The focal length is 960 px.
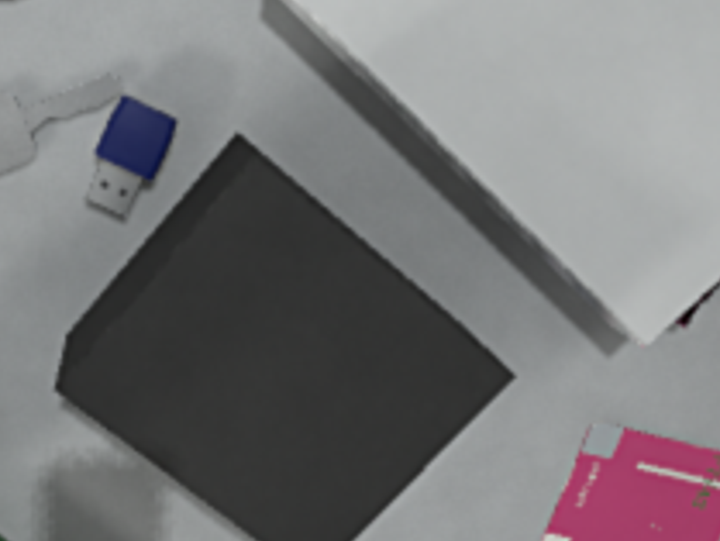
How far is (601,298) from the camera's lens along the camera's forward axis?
27.4cm

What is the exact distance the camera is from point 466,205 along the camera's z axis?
0.28 m

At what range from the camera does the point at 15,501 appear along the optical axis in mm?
273

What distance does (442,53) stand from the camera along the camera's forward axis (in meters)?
0.25

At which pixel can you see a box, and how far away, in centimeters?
(277,363), 23.3 centimeters

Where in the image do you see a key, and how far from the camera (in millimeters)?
[15, 125], 244 millimeters

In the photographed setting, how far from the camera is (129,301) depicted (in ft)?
0.73

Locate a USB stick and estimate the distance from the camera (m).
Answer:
(129, 153), 0.246 m
